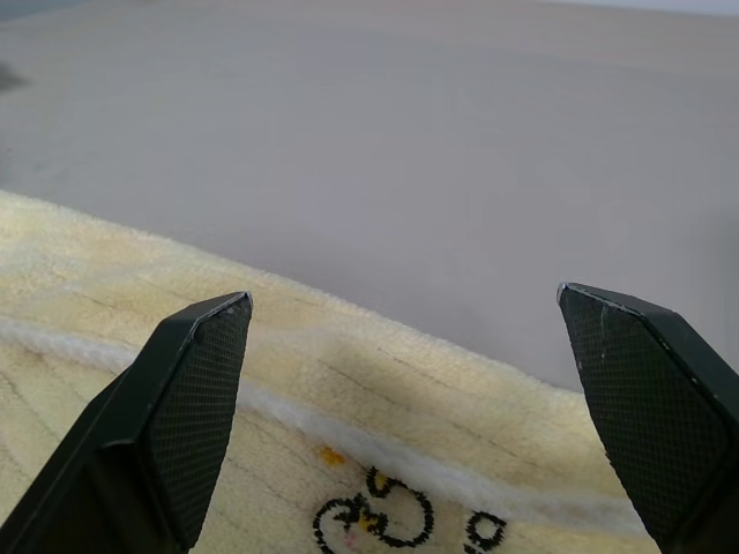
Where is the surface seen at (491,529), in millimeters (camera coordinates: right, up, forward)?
(32, -63, 113)

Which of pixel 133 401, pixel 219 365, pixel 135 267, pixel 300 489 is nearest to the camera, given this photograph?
pixel 133 401

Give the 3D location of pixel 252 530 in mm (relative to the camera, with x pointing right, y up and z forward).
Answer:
(-29, -66, 117)

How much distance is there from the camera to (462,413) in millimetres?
128

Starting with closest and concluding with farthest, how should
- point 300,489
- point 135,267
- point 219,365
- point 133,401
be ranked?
point 133,401 < point 219,365 < point 300,489 < point 135,267

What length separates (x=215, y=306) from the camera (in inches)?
3.47

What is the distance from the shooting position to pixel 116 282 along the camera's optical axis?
164 mm

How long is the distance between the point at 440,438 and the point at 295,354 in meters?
0.050

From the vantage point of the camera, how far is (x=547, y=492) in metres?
0.113

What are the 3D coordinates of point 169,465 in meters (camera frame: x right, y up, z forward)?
(-0.027, -0.026, 0.063)

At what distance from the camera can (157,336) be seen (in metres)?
0.073

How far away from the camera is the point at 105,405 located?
62 mm

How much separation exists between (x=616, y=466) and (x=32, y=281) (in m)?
0.197

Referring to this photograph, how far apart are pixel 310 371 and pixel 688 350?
0.319 feet

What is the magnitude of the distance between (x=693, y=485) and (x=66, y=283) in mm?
191

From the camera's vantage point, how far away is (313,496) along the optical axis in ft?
0.396

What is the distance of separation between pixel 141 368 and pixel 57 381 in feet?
0.333

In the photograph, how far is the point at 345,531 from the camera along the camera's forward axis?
11.5cm

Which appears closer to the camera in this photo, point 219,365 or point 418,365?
point 219,365

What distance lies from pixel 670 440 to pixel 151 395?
0.075 m

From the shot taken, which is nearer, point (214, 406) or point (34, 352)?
point (214, 406)

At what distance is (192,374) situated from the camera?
71mm

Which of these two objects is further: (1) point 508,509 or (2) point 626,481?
(1) point 508,509
